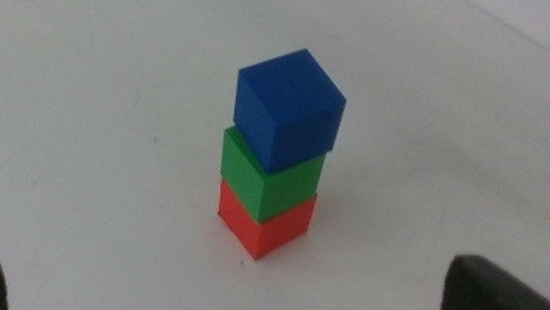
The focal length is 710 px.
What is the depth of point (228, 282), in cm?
51.8
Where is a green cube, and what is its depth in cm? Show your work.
Location: (269, 191)
Opposite edges: (221, 166), (311, 195)
Size in the image = √((311 − 221)² + (195 − 166)²) = 95 px
True size ≈ 6.7 cm
Depth = focal length × true size / size in the image = 710 × 6.7 / 95 = 50.1 cm
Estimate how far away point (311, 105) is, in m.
0.422
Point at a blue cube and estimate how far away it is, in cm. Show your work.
Location: (289, 99)
Opposite edges: (270, 59), (308, 159)
Size in the image = √((308 − 270)² + (159 − 59)²) = 107 px
True size ≈ 6.8 cm
Depth = focal length × true size / size in the image = 710 × 6.8 / 107 = 45.1 cm
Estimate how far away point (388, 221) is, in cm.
55.5
